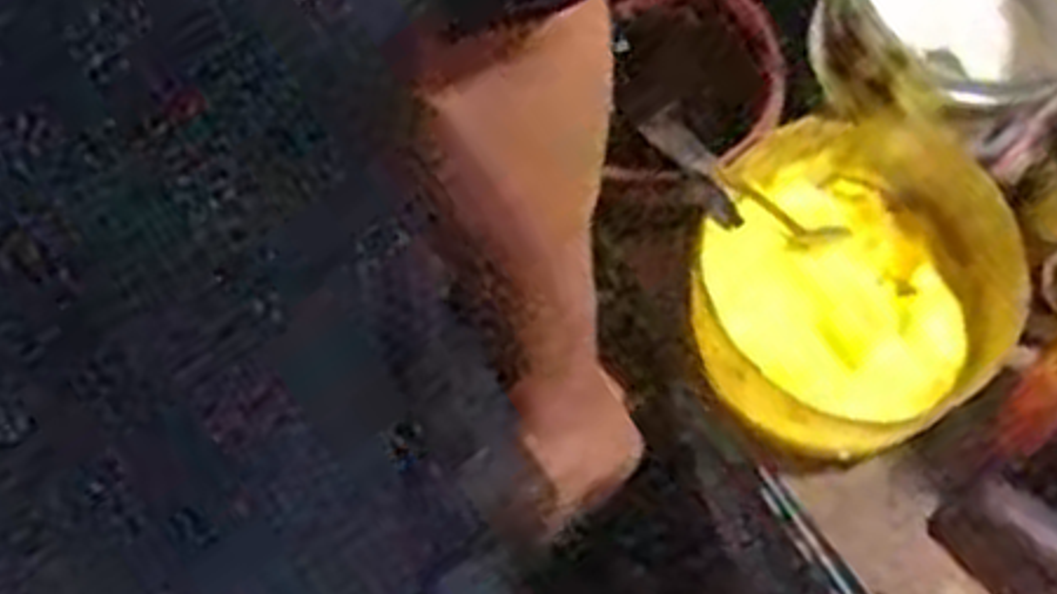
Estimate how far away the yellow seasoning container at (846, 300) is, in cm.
74.1
